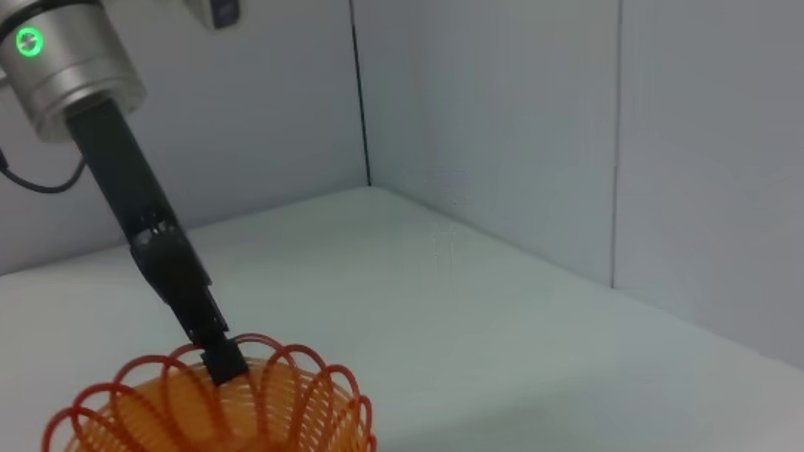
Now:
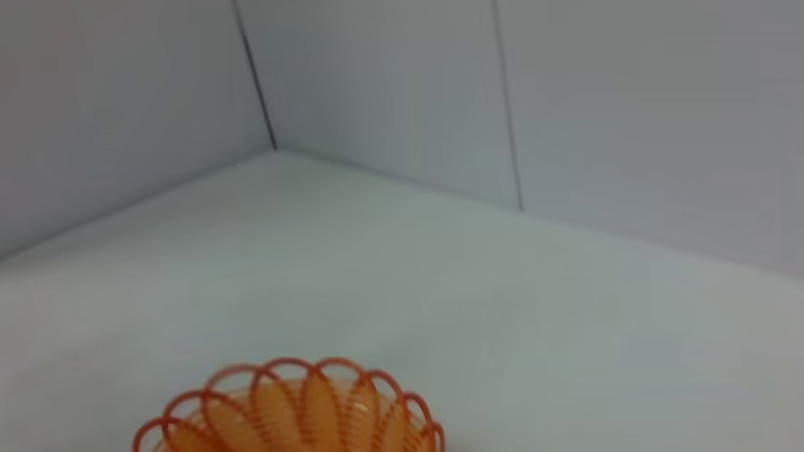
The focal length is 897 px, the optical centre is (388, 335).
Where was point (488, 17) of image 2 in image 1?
[612, 93]
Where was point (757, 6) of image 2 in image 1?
out of view
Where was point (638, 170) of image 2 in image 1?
[744, 270]
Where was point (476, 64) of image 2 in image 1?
[591, 137]
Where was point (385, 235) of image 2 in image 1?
[470, 290]
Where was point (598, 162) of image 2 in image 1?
[702, 255]
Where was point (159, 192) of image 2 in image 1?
[252, 209]
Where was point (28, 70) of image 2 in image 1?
[150, 74]
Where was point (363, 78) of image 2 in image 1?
[472, 131]
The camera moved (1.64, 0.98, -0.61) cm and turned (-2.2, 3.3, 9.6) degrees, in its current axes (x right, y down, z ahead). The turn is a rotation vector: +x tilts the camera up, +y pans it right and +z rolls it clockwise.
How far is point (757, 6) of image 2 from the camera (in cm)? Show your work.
Match in image 1: out of view, so can't triangulate
Estimated depth ≈ 44.6 cm
